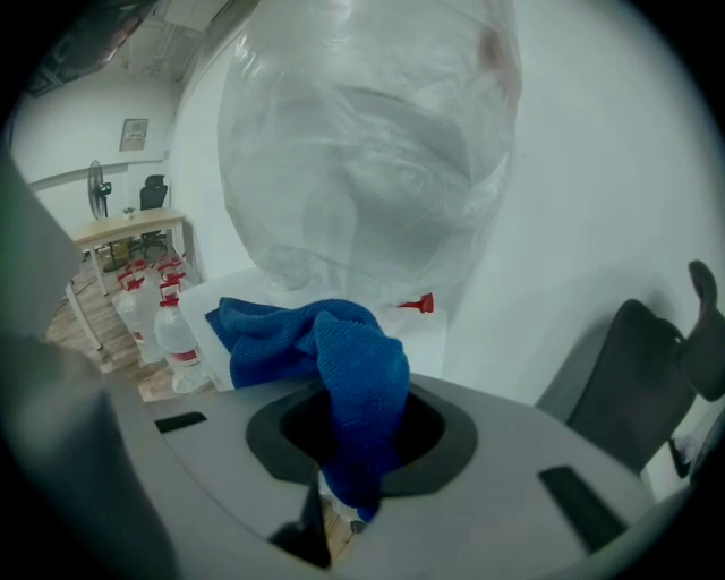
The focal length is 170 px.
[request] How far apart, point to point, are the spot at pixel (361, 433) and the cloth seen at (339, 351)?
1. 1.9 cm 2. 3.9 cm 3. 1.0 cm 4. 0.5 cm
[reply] 2
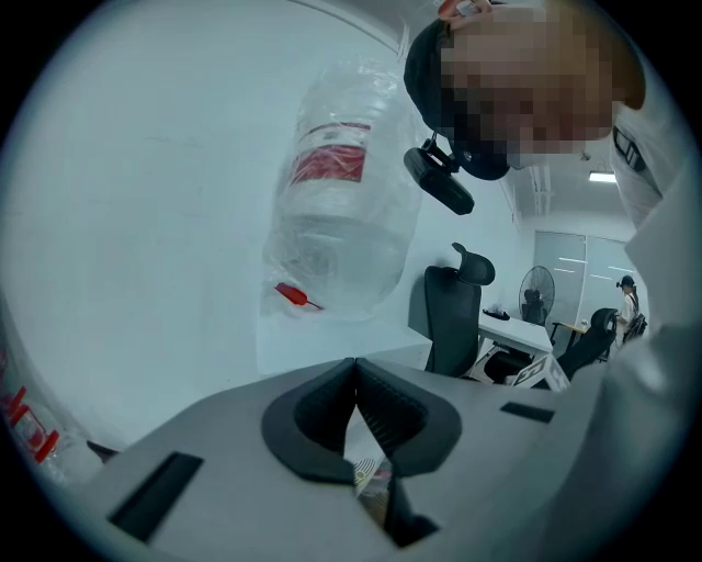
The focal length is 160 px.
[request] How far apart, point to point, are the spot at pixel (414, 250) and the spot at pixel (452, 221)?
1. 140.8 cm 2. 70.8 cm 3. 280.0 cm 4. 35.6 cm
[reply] 4
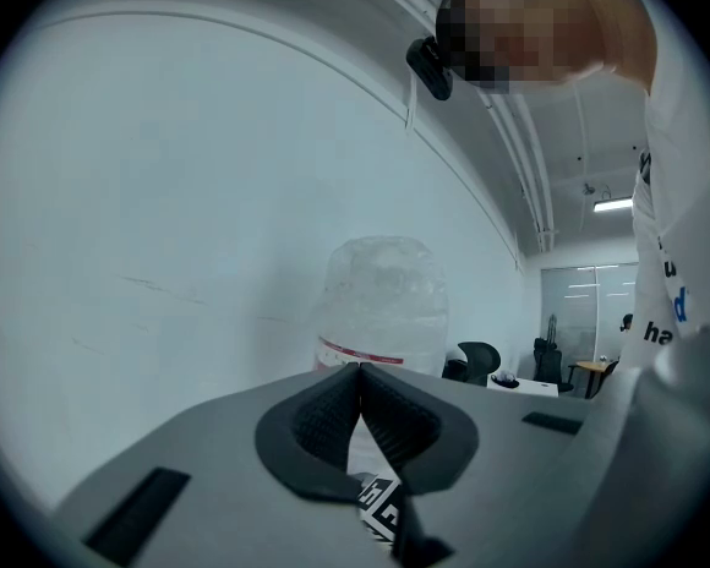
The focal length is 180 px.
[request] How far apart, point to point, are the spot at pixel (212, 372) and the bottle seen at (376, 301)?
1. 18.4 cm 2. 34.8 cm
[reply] 2
